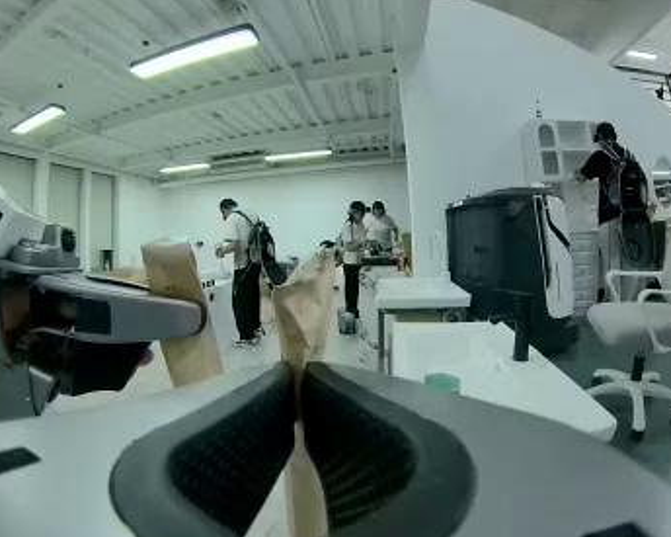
How far do you reckon the surface at (49,366) is from the surface at (418,172) in feet? Number only.
Answer:
8.0
Distance, the surface at (428,75) to the surface at (71,182) in feet? Number only.
Answer:
19.5
Quick one: the surface at (71,182) nearer the lens than the surface at (556,108)?
Answer:
no
Under 4 ft from the camera, the surface at (490,211)?
Answer:
no
